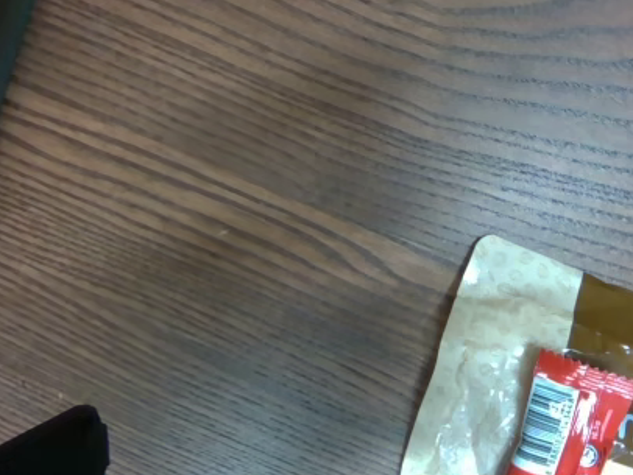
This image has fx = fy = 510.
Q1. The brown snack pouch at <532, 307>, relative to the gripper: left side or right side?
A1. Right.

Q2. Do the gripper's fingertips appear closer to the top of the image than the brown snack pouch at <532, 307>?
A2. No.

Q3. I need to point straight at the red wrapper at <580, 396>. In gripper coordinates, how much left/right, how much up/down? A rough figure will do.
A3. Right 3 inches / down 2 inches.

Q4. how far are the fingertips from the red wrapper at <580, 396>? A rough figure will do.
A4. 4 inches.

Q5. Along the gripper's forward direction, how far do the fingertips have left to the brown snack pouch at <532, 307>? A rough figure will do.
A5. 4 inches.

